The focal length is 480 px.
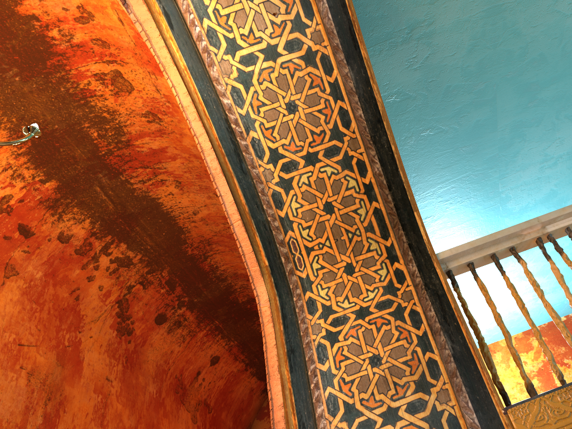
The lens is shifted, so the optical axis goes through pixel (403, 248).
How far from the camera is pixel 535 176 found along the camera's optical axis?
4.91 metres

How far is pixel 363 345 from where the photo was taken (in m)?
2.84

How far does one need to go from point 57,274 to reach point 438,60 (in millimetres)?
3763

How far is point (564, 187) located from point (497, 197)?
0.80 meters

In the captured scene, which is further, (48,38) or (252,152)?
(48,38)

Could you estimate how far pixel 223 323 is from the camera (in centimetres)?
621

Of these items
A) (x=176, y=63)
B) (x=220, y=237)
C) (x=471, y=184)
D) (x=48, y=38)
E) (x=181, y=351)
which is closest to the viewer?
(x=176, y=63)

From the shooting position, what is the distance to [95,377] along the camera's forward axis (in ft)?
14.4

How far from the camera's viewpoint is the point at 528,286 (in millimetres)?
6437

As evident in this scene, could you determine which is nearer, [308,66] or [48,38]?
[308,66]

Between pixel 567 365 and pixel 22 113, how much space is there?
6942 millimetres

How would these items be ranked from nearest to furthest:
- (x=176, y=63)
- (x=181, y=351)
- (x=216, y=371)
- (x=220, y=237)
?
(x=176, y=63)
(x=220, y=237)
(x=181, y=351)
(x=216, y=371)

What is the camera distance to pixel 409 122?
3986 millimetres

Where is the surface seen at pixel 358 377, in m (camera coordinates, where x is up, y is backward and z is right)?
(-0.73, -2.72, -0.23)

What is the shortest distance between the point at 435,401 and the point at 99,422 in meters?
3.42

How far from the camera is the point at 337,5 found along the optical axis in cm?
292

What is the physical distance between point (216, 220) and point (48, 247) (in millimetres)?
1466

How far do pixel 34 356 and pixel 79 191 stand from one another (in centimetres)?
144

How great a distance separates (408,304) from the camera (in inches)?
117

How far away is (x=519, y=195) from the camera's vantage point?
5.05 meters

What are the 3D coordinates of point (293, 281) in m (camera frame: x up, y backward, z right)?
(-0.22, -3.19, -0.71)

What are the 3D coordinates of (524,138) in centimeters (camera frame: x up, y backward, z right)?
(104, -449, 115)

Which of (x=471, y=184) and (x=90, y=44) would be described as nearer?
(x=90, y=44)
